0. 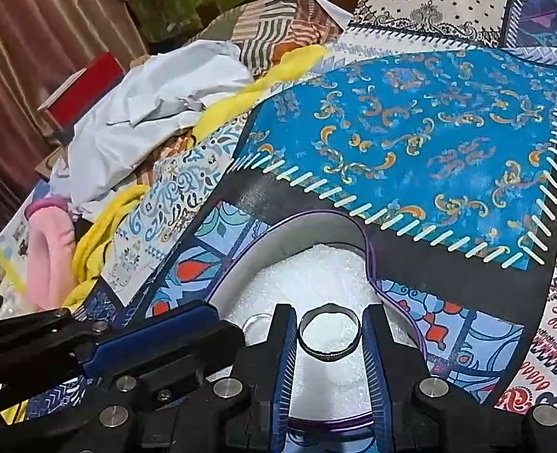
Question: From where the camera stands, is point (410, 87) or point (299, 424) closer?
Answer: point (299, 424)

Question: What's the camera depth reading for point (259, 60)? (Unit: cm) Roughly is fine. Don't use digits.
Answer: eighty-three centimetres

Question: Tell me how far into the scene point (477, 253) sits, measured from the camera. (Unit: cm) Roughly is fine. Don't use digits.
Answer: seventeen centimetres

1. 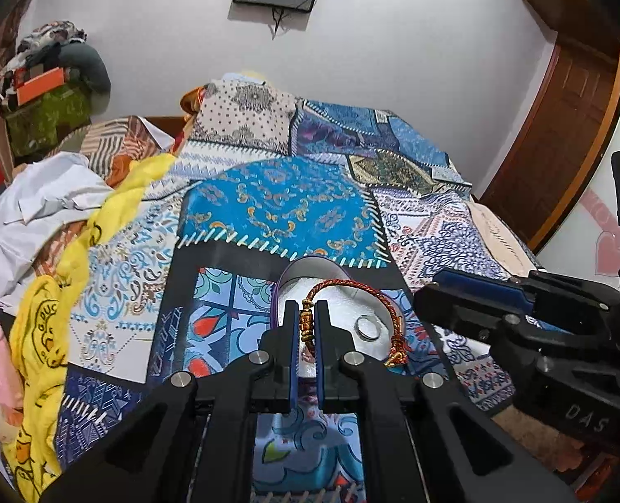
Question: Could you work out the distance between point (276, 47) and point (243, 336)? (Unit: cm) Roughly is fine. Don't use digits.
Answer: one hundred forty-two centimetres

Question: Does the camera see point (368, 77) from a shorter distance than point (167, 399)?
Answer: no

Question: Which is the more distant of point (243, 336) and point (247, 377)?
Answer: point (243, 336)

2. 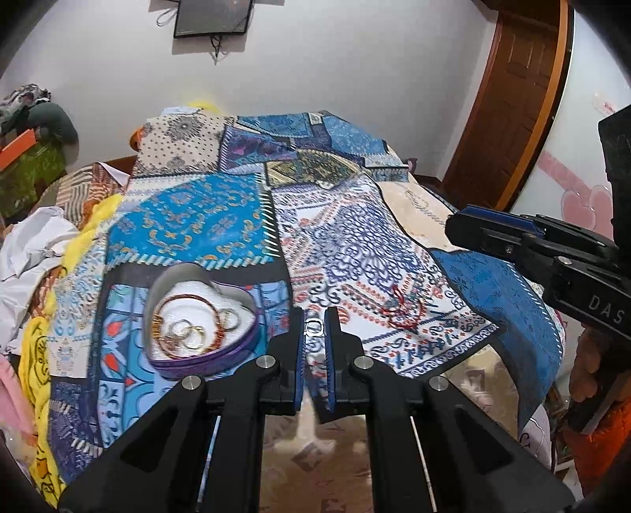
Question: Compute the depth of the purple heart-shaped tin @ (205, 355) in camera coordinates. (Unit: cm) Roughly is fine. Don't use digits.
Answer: fifteen centimetres

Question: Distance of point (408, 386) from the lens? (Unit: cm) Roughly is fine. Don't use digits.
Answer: seven centimetres

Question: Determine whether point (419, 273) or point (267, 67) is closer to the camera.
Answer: point (419, 273)

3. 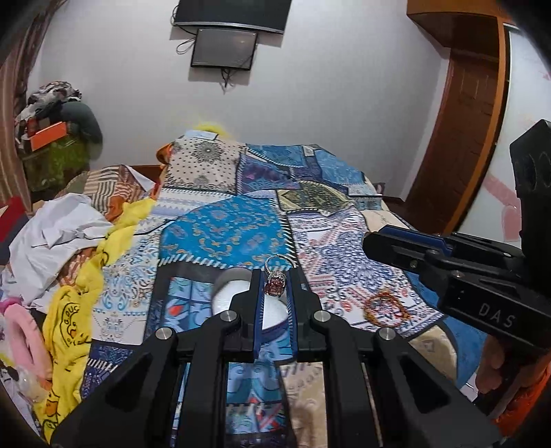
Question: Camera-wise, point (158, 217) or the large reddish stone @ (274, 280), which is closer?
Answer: the large reddish stone @ (274, 280)

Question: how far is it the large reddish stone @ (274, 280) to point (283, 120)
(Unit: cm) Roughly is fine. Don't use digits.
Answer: one hundred fifty-two centimetres

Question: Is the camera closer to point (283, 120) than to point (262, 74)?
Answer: no

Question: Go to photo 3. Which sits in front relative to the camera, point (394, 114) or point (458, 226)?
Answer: point (458, 226)

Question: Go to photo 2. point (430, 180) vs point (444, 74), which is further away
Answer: point (430, 180)

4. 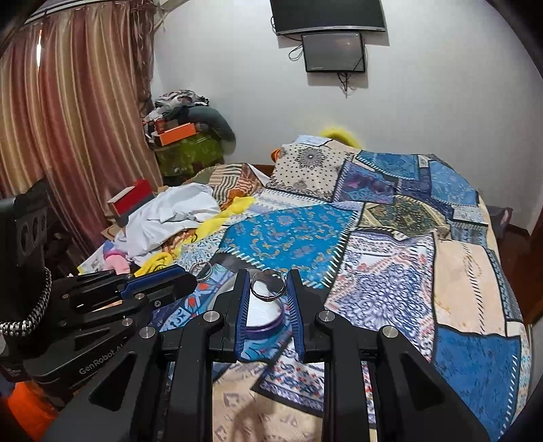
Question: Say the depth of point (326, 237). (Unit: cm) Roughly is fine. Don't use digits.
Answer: thirty-seven centimetres

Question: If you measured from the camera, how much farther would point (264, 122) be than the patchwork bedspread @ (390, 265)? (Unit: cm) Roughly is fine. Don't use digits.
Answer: one hundred twenty-six centimetres

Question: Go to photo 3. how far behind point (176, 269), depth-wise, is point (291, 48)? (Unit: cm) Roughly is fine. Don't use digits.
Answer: eighty-three centimetres

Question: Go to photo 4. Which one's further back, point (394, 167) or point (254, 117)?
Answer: point (254, 117)

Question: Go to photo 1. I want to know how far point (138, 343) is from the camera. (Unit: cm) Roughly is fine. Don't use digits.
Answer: sixteen centimetres

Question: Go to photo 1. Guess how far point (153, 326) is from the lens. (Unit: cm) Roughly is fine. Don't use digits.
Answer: seventeen centimetres

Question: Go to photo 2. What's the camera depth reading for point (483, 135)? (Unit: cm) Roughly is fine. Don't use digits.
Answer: one hundred forty-seven centimetres

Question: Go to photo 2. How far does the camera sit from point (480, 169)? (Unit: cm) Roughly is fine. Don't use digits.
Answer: one hundred fifty-seven centimetres

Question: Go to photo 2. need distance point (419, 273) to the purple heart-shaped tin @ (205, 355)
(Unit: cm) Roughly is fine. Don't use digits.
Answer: twenty-one centimetres

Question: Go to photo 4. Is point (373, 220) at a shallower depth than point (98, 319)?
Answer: no

